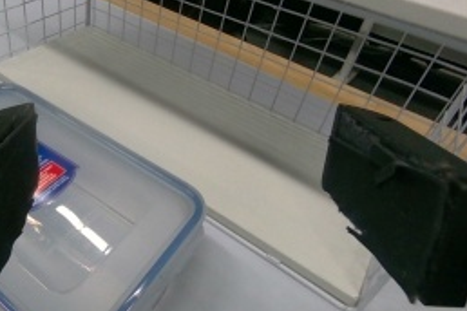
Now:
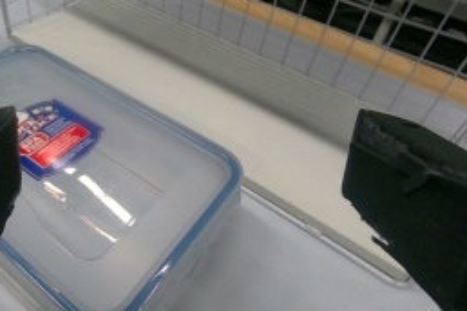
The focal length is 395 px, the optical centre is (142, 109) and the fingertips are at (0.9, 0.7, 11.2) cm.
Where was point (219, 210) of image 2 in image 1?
[186, 240]
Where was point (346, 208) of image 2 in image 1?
[304, 236]
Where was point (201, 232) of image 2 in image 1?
[171, 258]
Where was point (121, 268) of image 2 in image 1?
[94, 298]
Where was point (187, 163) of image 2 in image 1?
[156, 197]
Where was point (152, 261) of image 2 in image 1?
[124, 288]
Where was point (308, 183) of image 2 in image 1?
[270, 214]
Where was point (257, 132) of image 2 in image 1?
[224, 166]
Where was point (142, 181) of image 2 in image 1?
[115, 214]
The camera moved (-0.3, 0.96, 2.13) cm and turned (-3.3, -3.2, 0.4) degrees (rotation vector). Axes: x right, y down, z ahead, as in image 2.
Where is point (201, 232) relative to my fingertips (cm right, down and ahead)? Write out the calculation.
Match in image 1: (171, 258)
Lens distortion: small
With the camera's turn undone = (171, 258) rotated by (3.3, 3.2, -0.4) degrees = (193, 233)
Disparity in x = 193 − 201 = -8 px, too small to triangulate
Depth ≈ 18.6 cm
Right of the camera = (x − centre x) × depth ÷ focal length = (201 − 142) × 18.6 ÷ 395 = 2.8 cm
Down from the camera = (y − centre y) × depth ÷ focal length = (232 − 109) × 18.6 ÷ 395 = 5.8 cm
Offset = (right, down, depth) − fingertips = (2.8, 5.8, 18.6) − (0.9, 0.7, 11.2) = (1.9, 5.1, 7.4) cm
Between the fingers? no
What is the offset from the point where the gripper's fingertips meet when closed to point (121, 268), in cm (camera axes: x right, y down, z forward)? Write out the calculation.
Match in image 1: (94, 298)
Lens distortion: small
With the camera's turn undone = (94, 298) rotated by (3.3, 3.2, -0.4) degrees = (118, 270)
Disparity in x = 118 − 121 = -3 px, too small to triangulate
Depth ≈ 16.8 cm
Right of the camera = (x − centre x) × depth ÷ focal length = (121 − 142) × 16.8 ÷ 395 = -0.9 cm
Down from the camera = (y − centre y) × depth ÷ focal length = (268 − 109) × 16.8 ÷ 395 = 6.8 cm
Offset = (right, down, depth) − fingertips = (-0.9, 6.8, 16.8) − (0.9, 0.7, 11.2) = (-1.8, 6.1, 5.6) cm
Between the fingers? no
